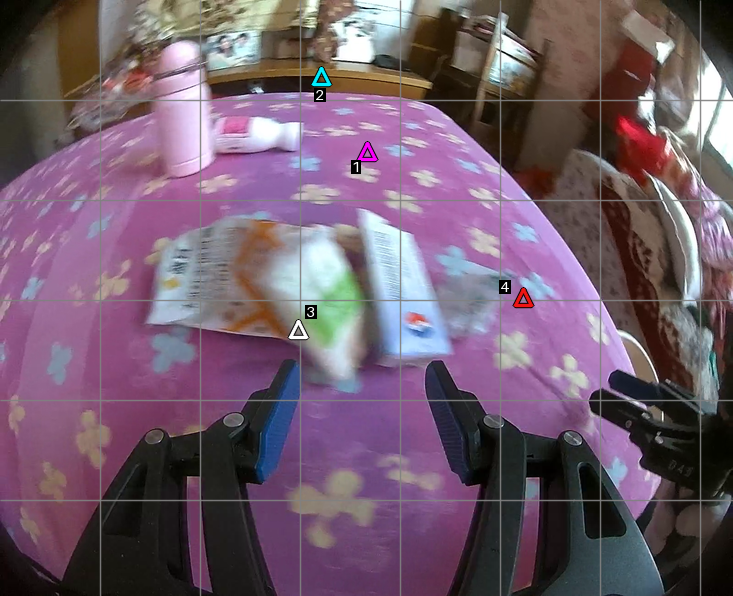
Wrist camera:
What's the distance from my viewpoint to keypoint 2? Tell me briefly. It's roughly 37.6 inches from the lens.
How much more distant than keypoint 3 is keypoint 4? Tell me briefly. About 3.6 inches further away.
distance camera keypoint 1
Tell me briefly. Maybe 13.7 inches.
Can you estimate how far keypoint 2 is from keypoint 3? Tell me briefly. I'd say 51.1 inches.
